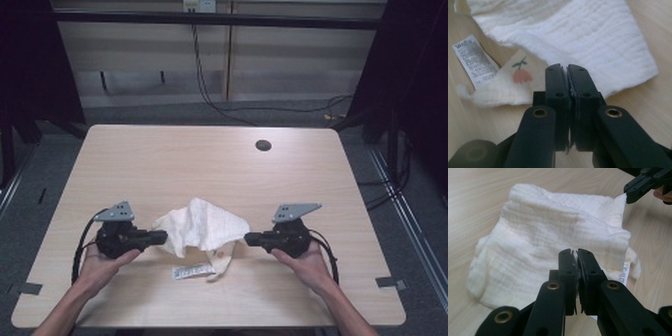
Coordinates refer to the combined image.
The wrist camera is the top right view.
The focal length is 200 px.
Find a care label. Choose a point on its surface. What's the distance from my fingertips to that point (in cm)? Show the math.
Where the fingertips would meet: pixel (562, 80), depth ≈ 11.2 cm
Care label: pixel (475, 60), depth ≈ 21.5 cm
Forward = object depth - fingertip depth = 21.5 - 11.2 = 10.3 cm
Right of the fingertips ≈ -8.6 cm
Down from the fingertips ≈ -1.5 cm
Total distance = √(forward² + right² + down²) = √(10.3² + (-8.6)² + (-1.5)²) = 13.5 cm
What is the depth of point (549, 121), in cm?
6.3
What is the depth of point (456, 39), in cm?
24.6
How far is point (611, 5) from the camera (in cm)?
17.3
